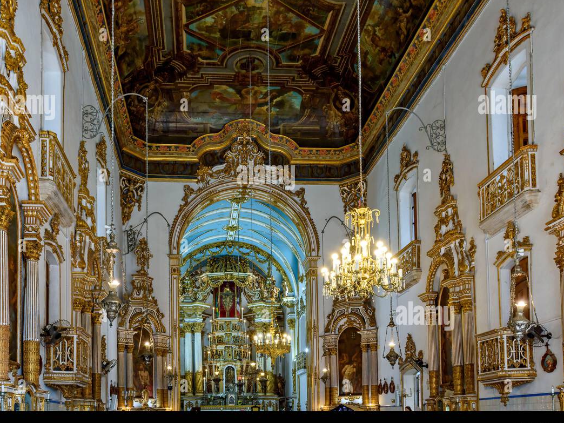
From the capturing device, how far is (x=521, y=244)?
1259 cm

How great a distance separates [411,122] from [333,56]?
172 inches

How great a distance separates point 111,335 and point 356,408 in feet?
23.6

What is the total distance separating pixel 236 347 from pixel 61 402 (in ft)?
97.2

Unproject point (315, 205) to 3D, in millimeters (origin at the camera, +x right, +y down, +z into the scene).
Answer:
(1133, -222, 25983)

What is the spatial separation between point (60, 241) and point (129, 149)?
11275mm

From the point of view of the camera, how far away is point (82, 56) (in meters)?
16.4

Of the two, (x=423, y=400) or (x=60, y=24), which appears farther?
(x=423, y=400)

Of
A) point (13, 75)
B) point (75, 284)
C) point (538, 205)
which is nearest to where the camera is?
point (13, 75)

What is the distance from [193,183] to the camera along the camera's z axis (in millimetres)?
25587

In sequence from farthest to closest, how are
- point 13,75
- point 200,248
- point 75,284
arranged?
point 200,248 > point 75,284 > point 13,75

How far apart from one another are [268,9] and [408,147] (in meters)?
5.37

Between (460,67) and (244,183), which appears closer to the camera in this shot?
(460,67)

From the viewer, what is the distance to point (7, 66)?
380 inches

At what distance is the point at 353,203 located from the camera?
2576cm

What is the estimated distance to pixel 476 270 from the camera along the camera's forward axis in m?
15.3

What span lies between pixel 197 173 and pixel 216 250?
1704cm

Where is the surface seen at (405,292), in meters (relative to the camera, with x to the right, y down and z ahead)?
(3.36, 2.21, 20.81)

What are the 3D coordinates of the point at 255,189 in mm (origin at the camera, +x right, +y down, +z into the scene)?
(-920, -761, 26088)

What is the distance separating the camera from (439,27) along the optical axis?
17.6 m

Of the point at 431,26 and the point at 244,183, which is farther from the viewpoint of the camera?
the point at 244,183

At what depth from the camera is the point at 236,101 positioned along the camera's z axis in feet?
84.5

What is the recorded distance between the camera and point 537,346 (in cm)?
1197
